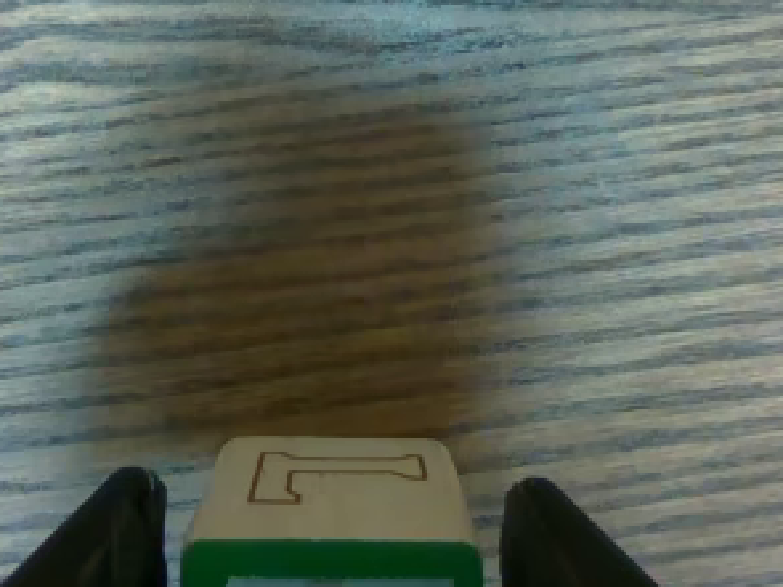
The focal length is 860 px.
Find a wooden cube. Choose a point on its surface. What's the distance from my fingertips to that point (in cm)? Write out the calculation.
Where the fingertips would meet: pixel (354, 520), depth: about 9.5 cm
Wooden cube: pixel (330, 561), depth: about 7.3 cm
Ahead = object depth - fingertip depth = 7.3 - 9.5 = -2.2 cm
Right of the fingertips: about -0.2 cm
Down from the fingertips: about -0.5 cm
Straight-line distance = sqrt(ahead^2 + right^2 + down^2) = sqrt((-2.2)^2 + (-0.2)^2 + (-0.5)^2) = 2.3 cm
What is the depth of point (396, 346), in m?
0.11
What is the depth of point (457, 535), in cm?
7.5
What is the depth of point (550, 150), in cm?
11.0
